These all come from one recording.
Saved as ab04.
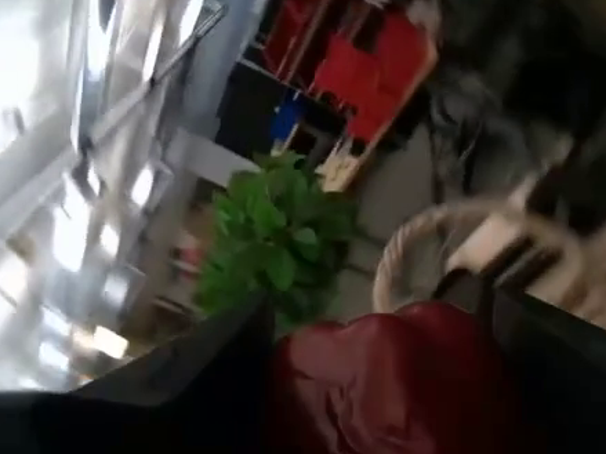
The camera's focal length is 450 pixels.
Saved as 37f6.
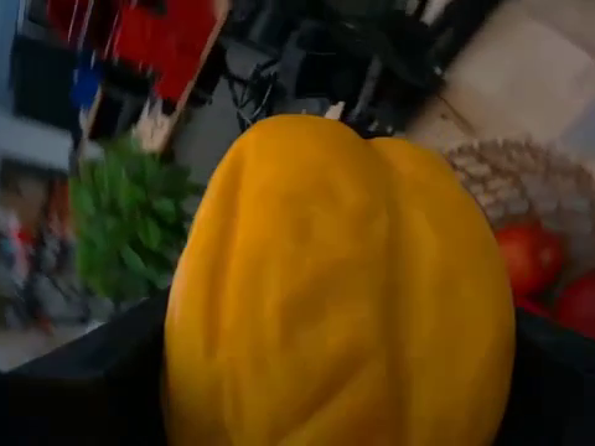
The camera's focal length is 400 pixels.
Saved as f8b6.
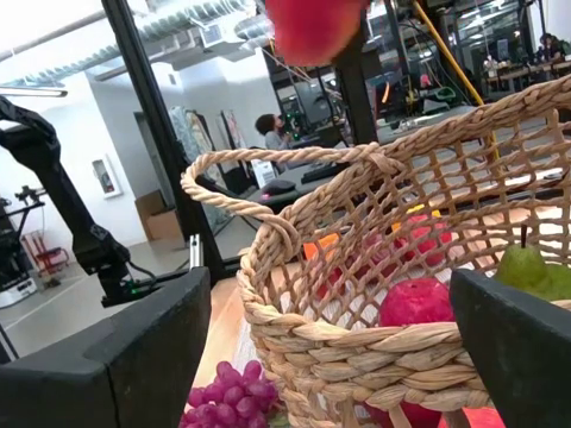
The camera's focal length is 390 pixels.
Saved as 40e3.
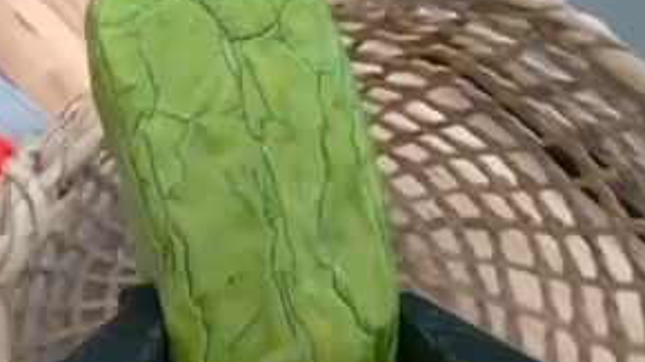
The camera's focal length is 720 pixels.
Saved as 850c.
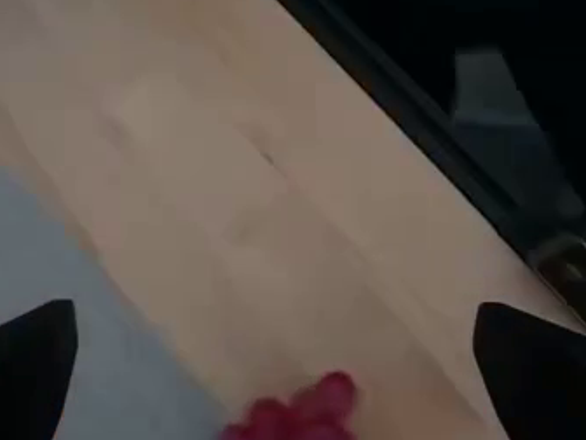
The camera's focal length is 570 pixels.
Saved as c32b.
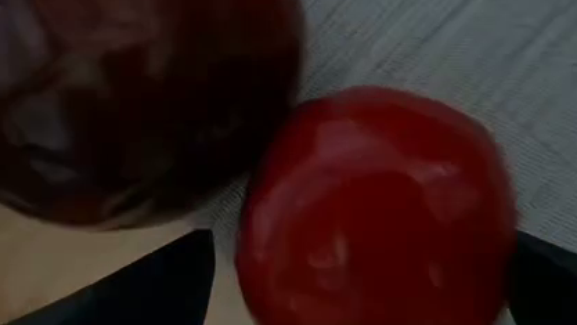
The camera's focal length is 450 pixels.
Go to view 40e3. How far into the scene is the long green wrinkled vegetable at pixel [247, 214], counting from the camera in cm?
The long green wrinkled vegetable at pixel [247, 214] sits 9.2 cm from the camera.

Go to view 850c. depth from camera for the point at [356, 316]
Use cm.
Seen from the camera, the point at [356, 316] lies at a depth of 25.6 cm.

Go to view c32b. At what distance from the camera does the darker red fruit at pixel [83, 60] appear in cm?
The darker red fruit at pixel [83, 60] has a depth from the camera of 7.5 cm.

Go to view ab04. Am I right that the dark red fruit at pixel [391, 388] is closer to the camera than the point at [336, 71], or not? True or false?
True

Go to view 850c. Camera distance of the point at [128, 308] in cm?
The point at [128, 308] sits 26.9 cm from the camera.

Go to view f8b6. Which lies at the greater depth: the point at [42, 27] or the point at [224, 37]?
Of the two, the point at [42, 27] and the point at [224, 37], the farther is the point at [224, 37].

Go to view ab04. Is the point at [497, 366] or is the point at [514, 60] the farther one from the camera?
Of the point at [497, 366] and the point at [514, 60], the one sitting further away is the point at [514, 60].

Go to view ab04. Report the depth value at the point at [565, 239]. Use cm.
In camera coordinates, the point at [565, 239] has a depth of 28.2 cm.

